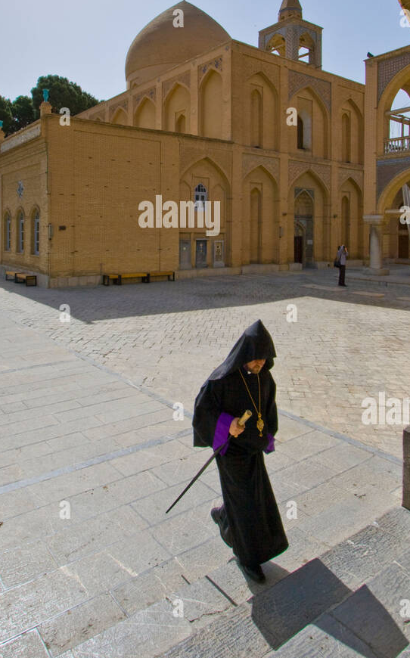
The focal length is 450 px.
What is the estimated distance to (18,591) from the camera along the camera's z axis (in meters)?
2.89

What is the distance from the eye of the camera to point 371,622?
2.59 m

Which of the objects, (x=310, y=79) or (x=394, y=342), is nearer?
(x=394, y=342)

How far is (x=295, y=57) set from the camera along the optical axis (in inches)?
959

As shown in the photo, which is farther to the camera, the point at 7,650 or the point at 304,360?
the point at 304,360

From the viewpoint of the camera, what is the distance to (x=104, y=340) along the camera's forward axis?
8947mm

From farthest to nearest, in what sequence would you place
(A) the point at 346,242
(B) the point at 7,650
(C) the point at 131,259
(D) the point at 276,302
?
(A) the point at 346,242 > (C) the point at 131,259 > (D) the point at 276,302 > (B) the point at 7,650

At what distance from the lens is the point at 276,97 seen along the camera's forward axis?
73.7 ft

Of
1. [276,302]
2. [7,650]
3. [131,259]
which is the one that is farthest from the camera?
[131,259]

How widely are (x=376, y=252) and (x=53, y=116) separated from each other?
49.8 ft

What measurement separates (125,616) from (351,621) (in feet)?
3.88

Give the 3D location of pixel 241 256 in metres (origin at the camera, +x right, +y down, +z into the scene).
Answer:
(1.82, -3.80, 22.51)

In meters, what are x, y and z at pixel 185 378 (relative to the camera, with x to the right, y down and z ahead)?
(-0.30, 0.66, 6.79)

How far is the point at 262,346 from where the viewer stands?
9.38ft

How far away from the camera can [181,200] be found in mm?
19848

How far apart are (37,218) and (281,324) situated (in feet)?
38.4

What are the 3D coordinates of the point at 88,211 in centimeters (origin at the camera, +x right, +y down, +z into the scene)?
(-450, -457, 1660)

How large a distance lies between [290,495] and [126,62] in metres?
30.7

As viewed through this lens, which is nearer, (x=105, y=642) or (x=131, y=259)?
(x=105, y=642)

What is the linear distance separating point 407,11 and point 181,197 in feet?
56.5

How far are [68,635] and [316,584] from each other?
4.66 feet

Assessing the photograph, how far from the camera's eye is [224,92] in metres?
20.4

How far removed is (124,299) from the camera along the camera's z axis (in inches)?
560
